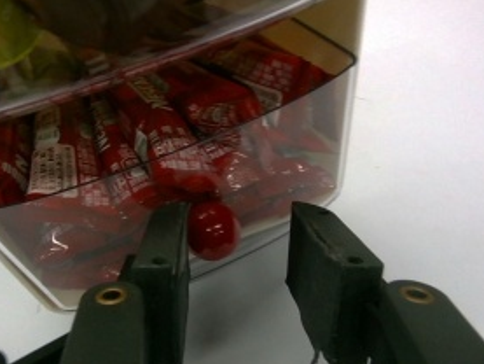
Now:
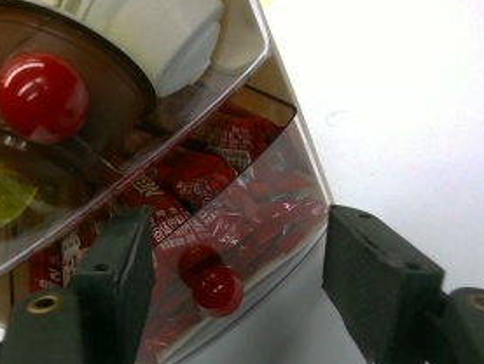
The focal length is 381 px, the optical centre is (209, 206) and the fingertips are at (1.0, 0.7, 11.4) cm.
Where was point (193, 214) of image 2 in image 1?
[201, 141]
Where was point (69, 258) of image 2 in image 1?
[43, 149]
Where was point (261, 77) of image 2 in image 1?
[324, 12]
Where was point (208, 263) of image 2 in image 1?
[207, 198]
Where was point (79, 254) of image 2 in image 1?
[56, 149]
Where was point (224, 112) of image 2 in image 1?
[261, 44]
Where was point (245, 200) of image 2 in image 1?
[263, 144]
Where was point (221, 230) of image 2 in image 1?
[225, 169]
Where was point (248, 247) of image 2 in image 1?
[248, 197]
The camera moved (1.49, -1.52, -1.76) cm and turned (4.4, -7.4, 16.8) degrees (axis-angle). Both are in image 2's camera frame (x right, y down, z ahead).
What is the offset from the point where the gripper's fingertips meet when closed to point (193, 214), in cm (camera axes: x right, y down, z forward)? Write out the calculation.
In image 1: (201, 141)
Lens distortion: small
Corrected for the turn = (201, 141) rotated by (-4.4, 7.4, -16.8) degrees = (235, 168)
Shift in y = 168 − 214 = -46 px
Pixels from centre = 168 − 206 = -38 px
Depth = (focal length × move down − pixels from centre × move ahead) / shift = (381 × (-1.52) − (-38) × (-1.76)) / (-46) = (-579.12 − 66.88) / (-46) = -646 / (-46) = 14.0 cm
Right of the camera = (x − centre x) × depth / focal length = (193 − 209) × 14.0 / 381 = -0.6 cm
Down from the camera = (y − centre y) × depth / focal length = (214 − 206) × 14.0 / 381 = 0.3 cm
From the fingertips = (right, down, depth) − fingertips = (-0.6, 0.3, 14.0) − (1.0, 0.7, 11.4) = (-1.6, -0.4, 2.6) cm
Between the fingers? no
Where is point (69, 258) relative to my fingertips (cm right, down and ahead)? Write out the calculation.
In image 1: (43, 149)
Lens distortion: small
Corrected for the turn = (43, 149) rotated by (-4.4, 7.4, -16.8) degrees = (94, 221)
Shift in y = 221 − 258 = -37 px
Pixels from centre = 221 − 206 = 15 px
Depth = (focal length × move down − pixels from centre × move ahead) / shift = (381 × (-1.52) − 15 × (-1.76)) / (-37) = (-579.12 − (-26.4)) / (-37) = -552.72 / (-37) = 14.9 cm
Right of the camera = (x − centre x) × depth / focal length = (69 − 209) × 14.9 / 381 = -5.5 cm
Down from the camera = (y − centre y) × depth / focal length = (258 − 206) × 14.9 / 381 = 2.0 cm
From the fingertips = (right, down, depth) − fingertips = (-5.5, 2.0, 14.9) − (1.0, 0.7, 11.4) = (-6.5, 1.3, 3.5) cm
Between the fingers? no
